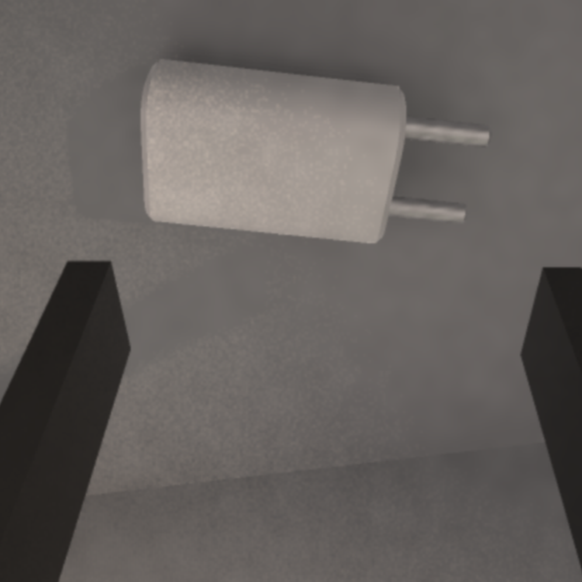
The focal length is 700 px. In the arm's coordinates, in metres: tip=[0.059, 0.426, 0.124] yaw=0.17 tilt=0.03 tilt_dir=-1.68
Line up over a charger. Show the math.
Charger: at (283, 152)
Spot straight below the gripper: (327, 206)
Error right in the picture ≈ -0.008 m
Error up in the picture ≈ 0.013 m
Picture right, in the arm's axes = (cos(yaw), sin(yaw)) = (cos(0.17), sin(0.17)) = (0.986, 0.169)
Picture up, in the arm's axes = (-sin(yaw), cos(yaw)) = (-0.169, 0.986)
Move = error right × picture right + error up × picture up = -0.008 × (0.986, 0.169) + 0.013 × (-0.169, 0.986) = (-0.010, 0.011) m
New position = tip + move = (0.059, 0.426) + (-0.010, 0.011) = (0.049, 0.437) m
Length of the move = √((-0.010)² + 0.011²) = 0.015 m
Lined up already (within 0.02 m)? 0.015 < 0.02, so yes
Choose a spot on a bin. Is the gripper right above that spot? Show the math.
Bin: at (307, 350)
Spot straight below the gripper: (327, 206)
Error right in the picture ≈ -0.005 m
Error up in the picture ≈ -0.063 m
Picture right, in the arm's axes = (cos(yaw), sin(yaw)) = (cos(0.17), sin(0.17)) = (0.986, 0.169)
Picture up, in the arm's axes = (-sin(yaw), cos(yaw)) = (-0.169, 0.986)
Move = error right × picture right + error up × picture up = -0.005 × (0.986, 0.169) + (-0.063) × (-0.169, 0.986) = (0.006, -0.063) m
New position = tip + move = (0.059, 0.426) + (0.006, -0.063) = (0.065, 0.363) m
Length of the move = √(0.006² + (-0.063)²) = 0.063 m
Lined up (within 0.02 m)? 0.063 ≥ 0.02, so no
